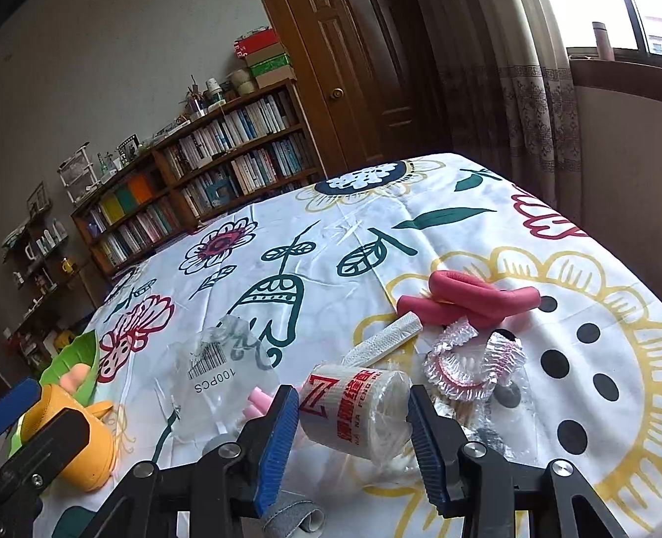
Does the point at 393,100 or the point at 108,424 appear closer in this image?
the point at 108,424

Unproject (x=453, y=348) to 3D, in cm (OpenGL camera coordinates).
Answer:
(6.7, -4.2, -15.2)

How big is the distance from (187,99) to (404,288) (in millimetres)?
1807

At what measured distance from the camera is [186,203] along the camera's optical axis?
159.7 cm

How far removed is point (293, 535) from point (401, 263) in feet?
0.727

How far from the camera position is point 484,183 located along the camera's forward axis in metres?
0.354

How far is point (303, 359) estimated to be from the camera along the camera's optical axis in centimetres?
20.7

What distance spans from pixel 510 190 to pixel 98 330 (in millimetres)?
656

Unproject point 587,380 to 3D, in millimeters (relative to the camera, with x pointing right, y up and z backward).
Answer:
(142, -57, -115)

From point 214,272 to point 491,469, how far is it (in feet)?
1.269

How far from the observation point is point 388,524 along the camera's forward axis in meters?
0.101

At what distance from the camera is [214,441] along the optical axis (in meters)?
0.166

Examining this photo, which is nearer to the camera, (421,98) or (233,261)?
(233,261)

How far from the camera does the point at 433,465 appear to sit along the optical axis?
0.226ft

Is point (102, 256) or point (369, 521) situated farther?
point (102, 256)

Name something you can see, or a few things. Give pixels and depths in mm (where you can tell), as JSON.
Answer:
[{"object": "white gauze roll", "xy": [355, 415], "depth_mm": 102}, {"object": "clear bag", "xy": [214, 375]}]

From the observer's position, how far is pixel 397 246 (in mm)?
287

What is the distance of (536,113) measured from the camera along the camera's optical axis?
882 mm
